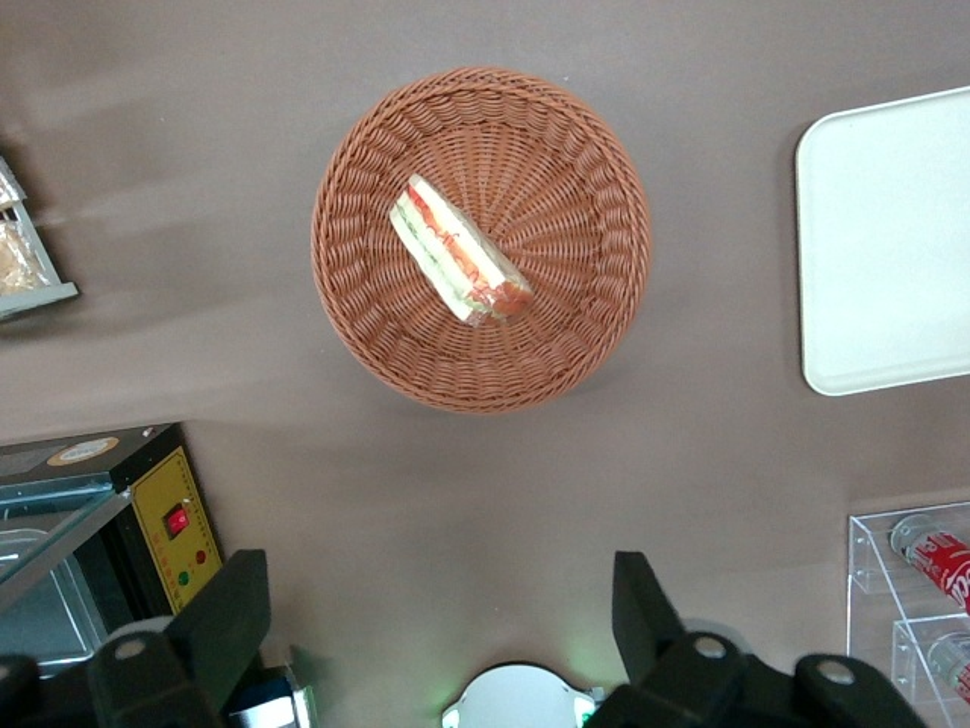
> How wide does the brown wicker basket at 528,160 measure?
My estimate is 287 mm.
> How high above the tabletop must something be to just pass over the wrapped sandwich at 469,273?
Its top is 131 mm up.
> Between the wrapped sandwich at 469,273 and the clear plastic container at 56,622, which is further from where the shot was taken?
The clear plastic container is the farther one.
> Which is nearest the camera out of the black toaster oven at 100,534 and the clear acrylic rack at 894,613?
It looks like the black toaster oven is nearer.
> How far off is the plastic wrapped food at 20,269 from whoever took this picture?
Looks like 549 mm.
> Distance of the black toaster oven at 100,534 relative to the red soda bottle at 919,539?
They're about 798 mm apart.
